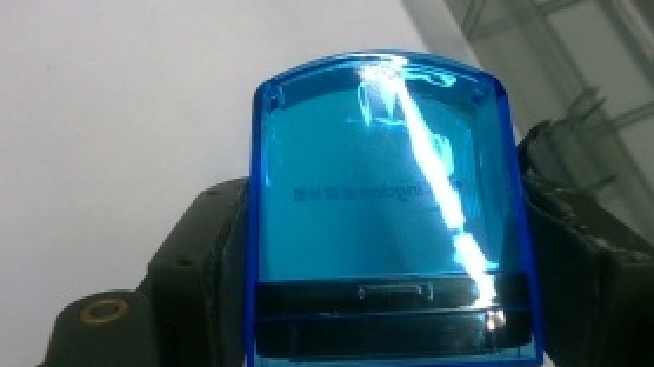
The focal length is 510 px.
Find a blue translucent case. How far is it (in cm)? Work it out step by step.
Pixel: (391, 182)
Edges: (247, 219), (526, 205)
Size in the image = sqrt((526 - 247)^2 + (219 - 205)^2) = 279 px
Real size: about 4.8 cm
Depth = focal length * real size / size in the image = 510 * 4.8 / 279 = 8.8 cm
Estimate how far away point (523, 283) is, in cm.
8.6
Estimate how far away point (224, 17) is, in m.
0.174
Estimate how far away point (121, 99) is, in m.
0.164
